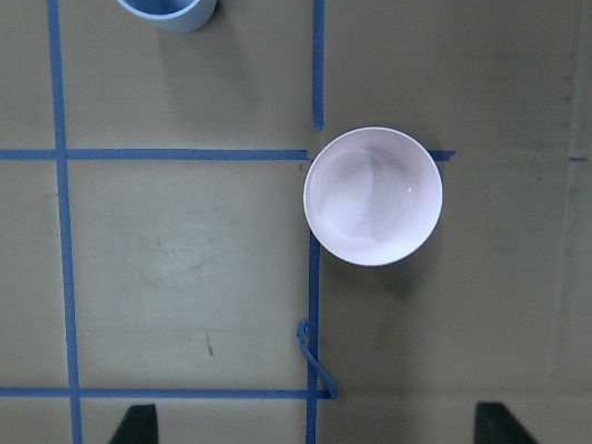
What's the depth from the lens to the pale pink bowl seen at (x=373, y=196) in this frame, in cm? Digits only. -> 48.9
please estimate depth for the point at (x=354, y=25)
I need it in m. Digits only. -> 0.467
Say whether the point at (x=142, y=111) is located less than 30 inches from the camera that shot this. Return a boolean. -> true
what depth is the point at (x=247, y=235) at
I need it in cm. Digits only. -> 49.6
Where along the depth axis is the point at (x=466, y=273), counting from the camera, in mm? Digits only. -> 508
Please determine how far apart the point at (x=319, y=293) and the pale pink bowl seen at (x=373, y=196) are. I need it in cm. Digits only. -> 10.8
